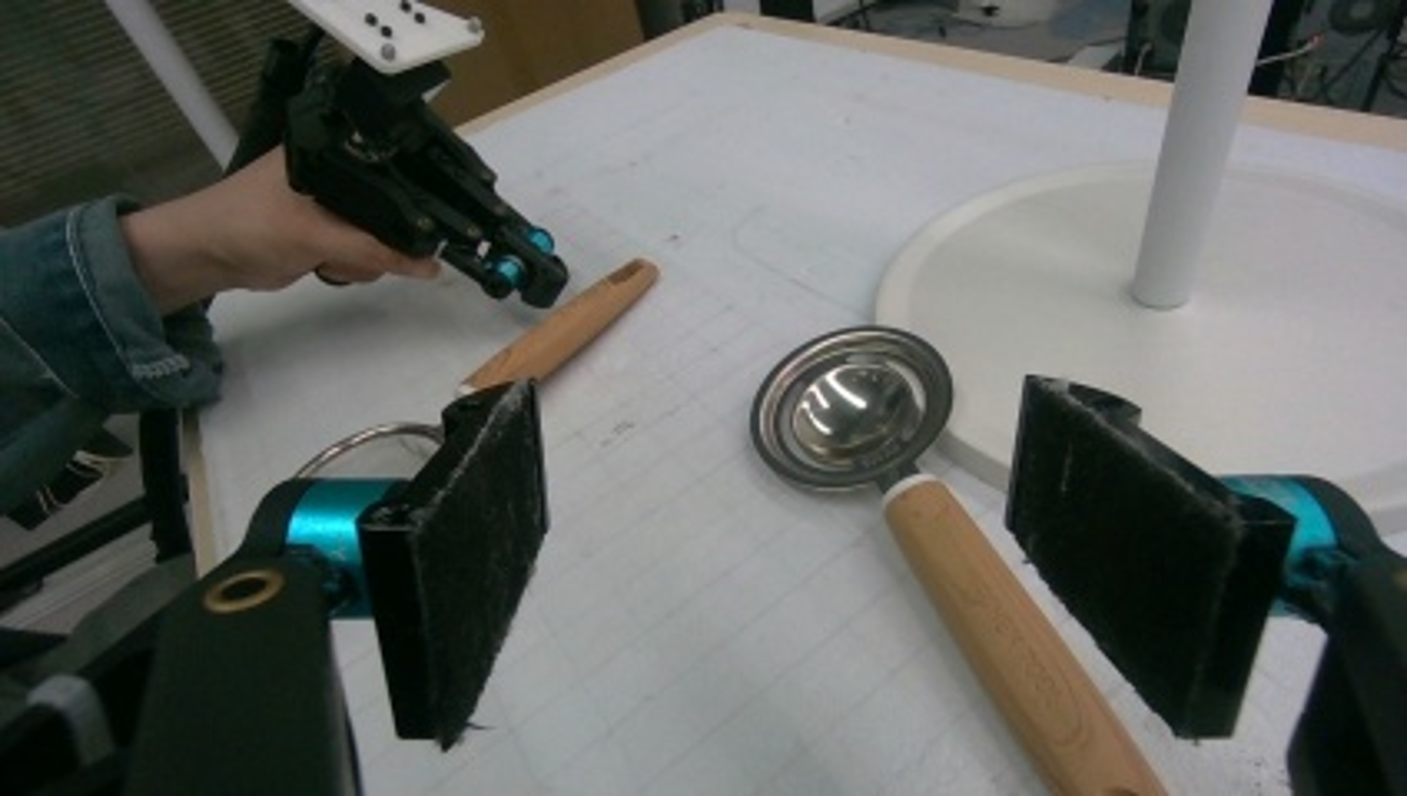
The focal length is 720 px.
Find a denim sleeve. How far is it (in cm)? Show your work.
Position in the image: (101, 359)
Edge pixels: (7, 230), (105, 415)
Size in the image = sqrt((105 - 7)^2 + (415 - 230)^2) = 209 px
Physical size ≈ 9.6 cm
Depth = focal length * physical size / size in the image = 720 * 9.6 / 209 = 33.1 cm
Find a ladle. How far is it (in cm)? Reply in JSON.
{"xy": [851, 406], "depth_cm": 26.1}
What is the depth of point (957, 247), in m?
0.318
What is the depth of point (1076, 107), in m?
0.410
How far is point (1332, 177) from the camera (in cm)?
31.2
